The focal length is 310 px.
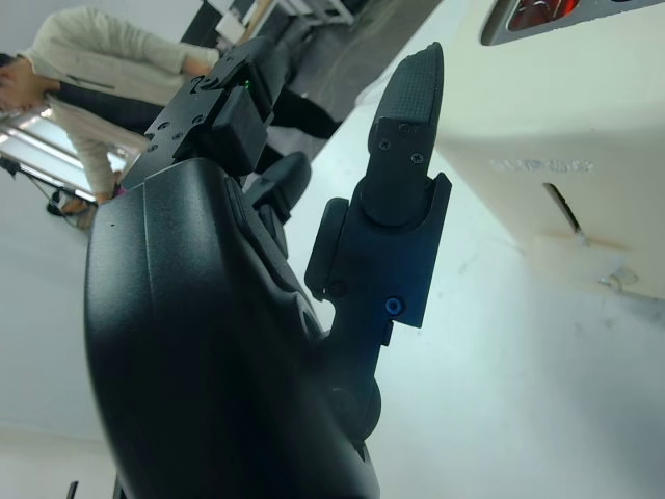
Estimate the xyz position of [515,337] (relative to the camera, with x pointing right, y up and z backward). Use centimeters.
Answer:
(13.9, -6.9, -22.3)

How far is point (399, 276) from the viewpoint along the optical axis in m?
0.075

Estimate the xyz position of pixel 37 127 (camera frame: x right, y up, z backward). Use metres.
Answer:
(-3.002, 1.194, -3.174)

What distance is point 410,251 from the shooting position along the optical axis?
76 millimetres

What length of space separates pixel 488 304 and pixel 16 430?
152.5cm

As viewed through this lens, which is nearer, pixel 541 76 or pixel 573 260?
pixel 541 76

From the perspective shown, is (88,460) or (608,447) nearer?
(608,447)

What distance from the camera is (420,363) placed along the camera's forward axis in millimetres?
268

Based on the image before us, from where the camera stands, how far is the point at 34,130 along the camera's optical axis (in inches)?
123.20

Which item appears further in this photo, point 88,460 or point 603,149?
point 88,460

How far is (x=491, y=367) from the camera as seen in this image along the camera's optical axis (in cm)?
22.6

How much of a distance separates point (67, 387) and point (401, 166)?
5.541 feet

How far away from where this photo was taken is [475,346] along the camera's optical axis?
0.240 m

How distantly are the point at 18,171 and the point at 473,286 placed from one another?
2.763 metres

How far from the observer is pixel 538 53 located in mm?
113

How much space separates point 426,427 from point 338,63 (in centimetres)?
279.4

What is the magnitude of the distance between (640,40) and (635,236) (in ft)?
0.253

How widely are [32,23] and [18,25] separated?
129mm

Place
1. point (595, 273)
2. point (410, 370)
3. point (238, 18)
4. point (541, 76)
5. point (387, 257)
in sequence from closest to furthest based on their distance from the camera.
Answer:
point (387, 257), point (541, 76), point (595, 273), point (410, 370), point (238, 18)

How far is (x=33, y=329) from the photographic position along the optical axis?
1.351 meters

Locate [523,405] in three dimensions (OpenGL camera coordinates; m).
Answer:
(0.132, -0.109, -0.203)

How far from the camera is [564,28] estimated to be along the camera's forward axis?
10.9 centimetres

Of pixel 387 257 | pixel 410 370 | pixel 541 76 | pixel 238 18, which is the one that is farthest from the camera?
pixel 238 18
